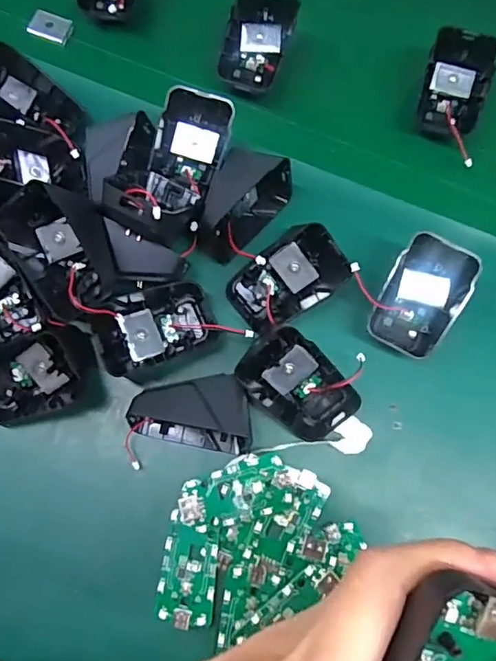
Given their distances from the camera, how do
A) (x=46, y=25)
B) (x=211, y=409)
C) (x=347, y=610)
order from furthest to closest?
(x=46, y=25)
(x=211, y=409)
(x=347, y=610)

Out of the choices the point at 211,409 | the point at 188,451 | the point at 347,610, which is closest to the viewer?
the point at 347,610

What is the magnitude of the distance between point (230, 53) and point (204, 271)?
0.163 m

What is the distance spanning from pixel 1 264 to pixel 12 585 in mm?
187

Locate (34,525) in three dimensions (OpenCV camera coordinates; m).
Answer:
(-0.126, 0.116, 0.314)

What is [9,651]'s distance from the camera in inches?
11.68

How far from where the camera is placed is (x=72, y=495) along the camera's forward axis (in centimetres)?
31.6

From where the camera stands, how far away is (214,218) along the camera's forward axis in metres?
0.303

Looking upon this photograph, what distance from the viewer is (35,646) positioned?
0.975ft

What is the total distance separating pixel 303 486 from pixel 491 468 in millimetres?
116

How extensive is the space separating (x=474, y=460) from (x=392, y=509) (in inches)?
2.35

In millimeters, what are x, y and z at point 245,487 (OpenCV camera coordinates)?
(-2, 89, 303)

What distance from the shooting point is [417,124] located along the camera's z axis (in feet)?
1.229

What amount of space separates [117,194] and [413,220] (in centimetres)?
19.6

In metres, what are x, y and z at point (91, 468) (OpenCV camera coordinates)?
(-0.094, 0.083, 0.317)

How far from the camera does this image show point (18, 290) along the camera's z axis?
319 mm

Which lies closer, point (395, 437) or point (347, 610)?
point (347, 610)

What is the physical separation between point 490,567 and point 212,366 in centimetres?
20.1

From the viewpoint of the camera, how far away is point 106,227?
0.298 m

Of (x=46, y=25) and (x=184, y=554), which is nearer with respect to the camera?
(x=184, y=554)

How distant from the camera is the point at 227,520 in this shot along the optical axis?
0.299m

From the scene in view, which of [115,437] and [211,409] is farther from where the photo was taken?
[115,437]

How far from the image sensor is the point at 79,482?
31.7cm
